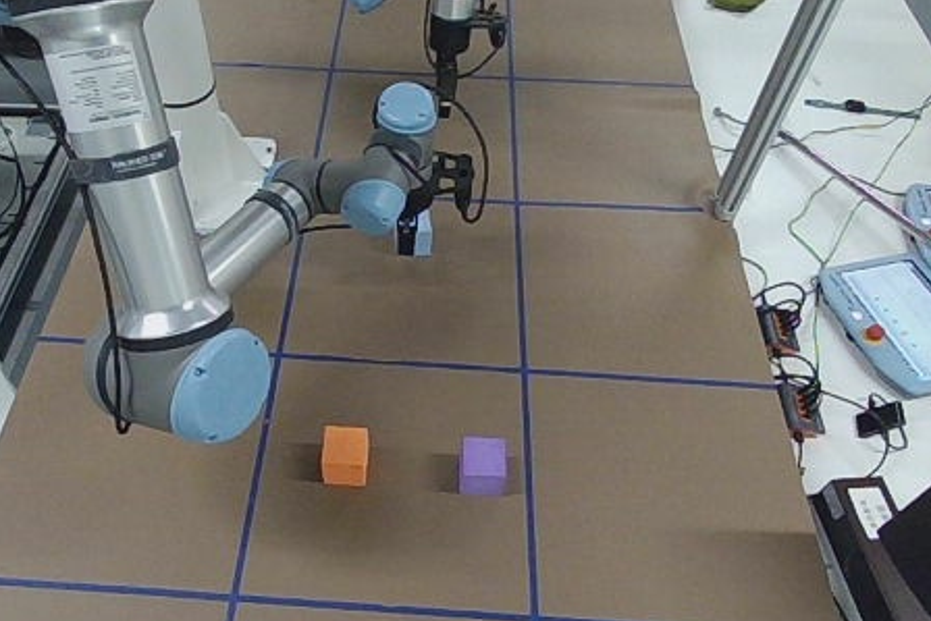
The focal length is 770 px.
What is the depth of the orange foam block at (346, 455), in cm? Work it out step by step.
Edges: (346, 426), (346, 484)
Physical span ≈ 8.5 cm
Span in pixels = 484 - 426 = 58 px
Depth = focal length · physical span / span in pixels = 770 · 8.5 / 58 = 112.8 cm
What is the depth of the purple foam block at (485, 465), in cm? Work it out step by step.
Edges: (485, 435), (485, 495)
Physical span ≈ 8.7 cm
Span in pixels = 495 - 435 = 60 px
Depth = focal length · physical span / span in pixels = 770 · 8.7 / 60 = 111.6 cm
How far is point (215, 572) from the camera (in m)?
1.038
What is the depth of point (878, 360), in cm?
134.2
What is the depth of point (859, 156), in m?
1.698
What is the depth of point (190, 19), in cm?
117.5
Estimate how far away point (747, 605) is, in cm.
101.1
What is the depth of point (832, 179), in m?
1.648
